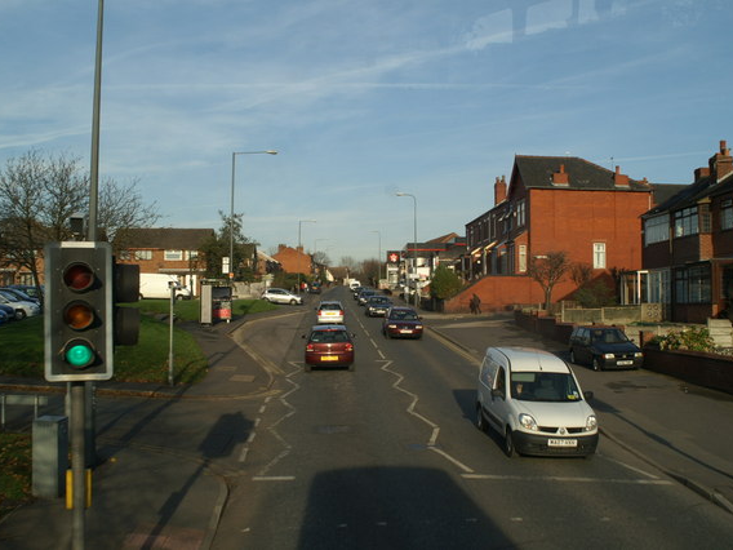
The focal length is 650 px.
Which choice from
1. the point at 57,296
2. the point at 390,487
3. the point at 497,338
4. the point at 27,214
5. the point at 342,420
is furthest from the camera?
the point at 497,338

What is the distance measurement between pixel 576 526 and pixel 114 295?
619cm

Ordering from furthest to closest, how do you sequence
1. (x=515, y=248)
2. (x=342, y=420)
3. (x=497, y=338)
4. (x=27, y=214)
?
(x=515, y=248) → (x=497, y=338) → (x=27, y=214) → (x=342, y=420)

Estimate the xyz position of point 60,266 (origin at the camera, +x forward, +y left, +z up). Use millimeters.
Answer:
(4998, 2387, 65)

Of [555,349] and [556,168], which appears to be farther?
[556,168]

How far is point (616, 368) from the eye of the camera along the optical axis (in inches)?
912

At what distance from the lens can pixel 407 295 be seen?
70131 mm

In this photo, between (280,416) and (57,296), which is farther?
(280,416)

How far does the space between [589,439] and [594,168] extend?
5217 centimetres

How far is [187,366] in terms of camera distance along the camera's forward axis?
20.9 m

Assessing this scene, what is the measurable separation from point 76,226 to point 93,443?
3.43 metres

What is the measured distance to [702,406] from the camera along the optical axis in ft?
56.2

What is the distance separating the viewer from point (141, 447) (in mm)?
11872

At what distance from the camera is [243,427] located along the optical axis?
45.8ft

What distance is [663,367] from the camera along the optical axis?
22742 millimetres

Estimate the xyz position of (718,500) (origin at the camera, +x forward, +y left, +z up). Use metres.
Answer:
(9.23, -4.98, -3.19)

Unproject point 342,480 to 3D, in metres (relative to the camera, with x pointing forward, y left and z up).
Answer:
(9.96, 0.37, -3.18)

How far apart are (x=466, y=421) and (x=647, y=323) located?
23.7 m

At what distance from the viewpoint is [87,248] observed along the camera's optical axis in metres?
5.06

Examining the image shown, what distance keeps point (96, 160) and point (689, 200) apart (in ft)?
106

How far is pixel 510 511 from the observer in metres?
8.54

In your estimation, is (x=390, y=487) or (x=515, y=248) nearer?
(x=390, y=487)

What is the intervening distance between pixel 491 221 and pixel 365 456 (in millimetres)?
61512
